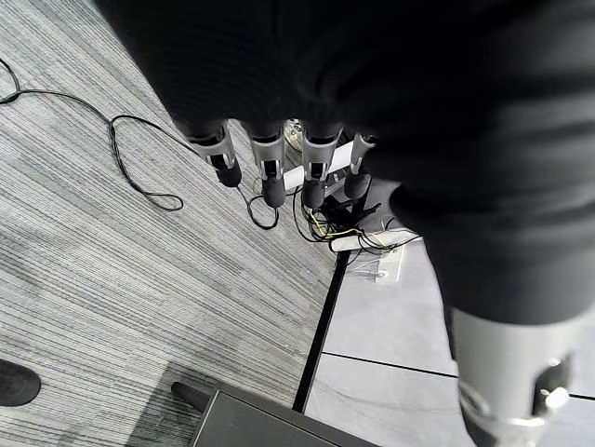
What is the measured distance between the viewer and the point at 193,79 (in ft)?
0.23

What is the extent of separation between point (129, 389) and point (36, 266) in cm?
32.7

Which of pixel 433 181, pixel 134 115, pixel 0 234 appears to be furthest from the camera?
pixel 134 115

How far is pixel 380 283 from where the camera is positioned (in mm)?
977

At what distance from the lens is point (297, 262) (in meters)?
1.04

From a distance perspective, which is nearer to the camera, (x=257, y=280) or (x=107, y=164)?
(x=107, y=164)

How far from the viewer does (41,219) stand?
1.884 feet

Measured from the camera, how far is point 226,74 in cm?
6.9

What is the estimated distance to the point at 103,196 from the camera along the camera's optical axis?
65.0cm

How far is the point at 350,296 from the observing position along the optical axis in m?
1.02

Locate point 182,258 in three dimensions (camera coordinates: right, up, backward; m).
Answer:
(-0.317, -0.045, -0.763)

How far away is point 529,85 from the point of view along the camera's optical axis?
4.2 cm

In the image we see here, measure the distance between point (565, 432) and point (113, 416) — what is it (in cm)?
91.6

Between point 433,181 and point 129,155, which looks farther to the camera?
point 129,155

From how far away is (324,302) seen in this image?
111.5cm

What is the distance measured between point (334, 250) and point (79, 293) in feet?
2.64

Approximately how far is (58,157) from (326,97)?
0.75 metres

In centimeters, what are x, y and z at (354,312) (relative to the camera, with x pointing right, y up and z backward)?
(17.0, -23.9, -97.6)

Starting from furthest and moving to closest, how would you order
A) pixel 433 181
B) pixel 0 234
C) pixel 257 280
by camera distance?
pixel 257 280
pixel 0 234
pixel 433 181

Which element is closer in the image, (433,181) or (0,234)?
(433,181)

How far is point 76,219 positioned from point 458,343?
0.75 m

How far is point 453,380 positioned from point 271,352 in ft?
1.72

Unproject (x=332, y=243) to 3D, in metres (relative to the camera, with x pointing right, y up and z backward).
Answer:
(0.112, -0.010, -1.146)
